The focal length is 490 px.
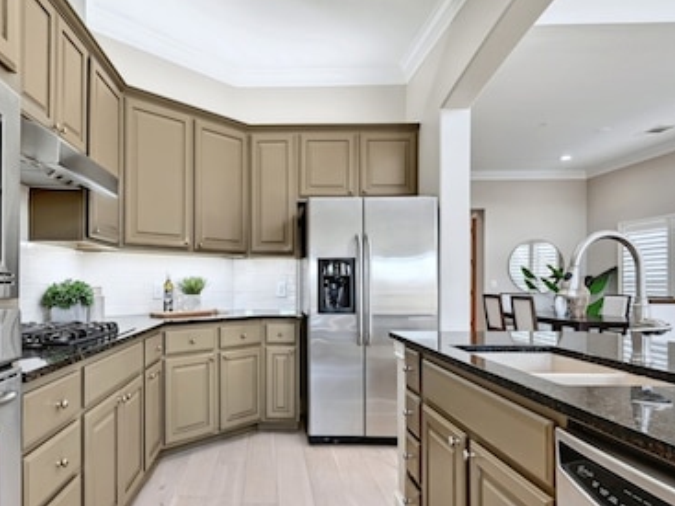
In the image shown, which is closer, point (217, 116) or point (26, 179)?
point (26, 179)

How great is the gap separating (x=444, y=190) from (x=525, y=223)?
472 cm

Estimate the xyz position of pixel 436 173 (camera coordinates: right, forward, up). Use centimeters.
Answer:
(67, 379, 56)

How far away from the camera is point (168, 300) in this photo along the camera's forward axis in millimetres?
3555

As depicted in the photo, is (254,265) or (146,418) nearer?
(146,418)

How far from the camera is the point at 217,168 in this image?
3.76m

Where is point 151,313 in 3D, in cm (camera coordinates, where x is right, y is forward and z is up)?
(-143, 352, -46)

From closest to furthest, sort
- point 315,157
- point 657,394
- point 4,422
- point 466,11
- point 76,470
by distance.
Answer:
1. point 4,422
2. point 657,394
3. point 76,470
4. point 466,11
5. point 315,157

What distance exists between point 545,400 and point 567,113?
15.9 feet

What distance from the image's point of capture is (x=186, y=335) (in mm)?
3092

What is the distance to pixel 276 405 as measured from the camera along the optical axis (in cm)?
365

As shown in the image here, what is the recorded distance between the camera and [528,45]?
376 centimetres

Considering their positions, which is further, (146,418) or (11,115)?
(146,418)

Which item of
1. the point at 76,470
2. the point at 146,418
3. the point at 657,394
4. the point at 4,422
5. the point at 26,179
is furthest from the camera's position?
the point at 146,418

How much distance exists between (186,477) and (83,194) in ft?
5.70

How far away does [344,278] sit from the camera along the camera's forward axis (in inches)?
142

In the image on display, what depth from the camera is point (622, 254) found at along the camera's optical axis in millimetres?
7515

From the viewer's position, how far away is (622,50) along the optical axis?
3993 millimetres

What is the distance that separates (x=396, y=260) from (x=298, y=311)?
994mm

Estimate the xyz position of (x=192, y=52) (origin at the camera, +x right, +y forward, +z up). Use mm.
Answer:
(-1170, 3804, 1579)

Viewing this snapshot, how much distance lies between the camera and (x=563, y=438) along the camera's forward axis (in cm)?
113

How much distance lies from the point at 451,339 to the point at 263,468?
150 cm

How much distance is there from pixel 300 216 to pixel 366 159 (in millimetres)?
711
